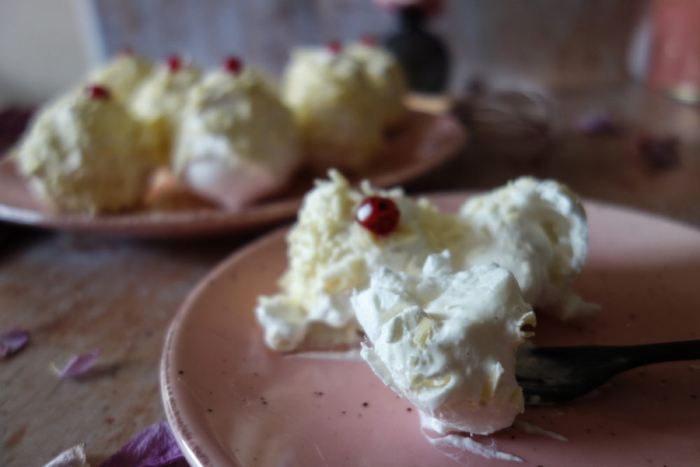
the cream-covered pastry near (407, 249) distance to camera - 19.4 centimetres
the purple flower petal near (597, 124) distance to camera - 37.9 centimetres
the dried petal on table near (79, 364) distance to camera - 20.5 centimetres
the red currant garnish near (378, 215) distance to camera - 19.2 centimetres
the red currant garnish near (378, 215) width - 0.9 centimetres
the cream-covered pastry near (407, 249) actual length - 8.3 centimetres
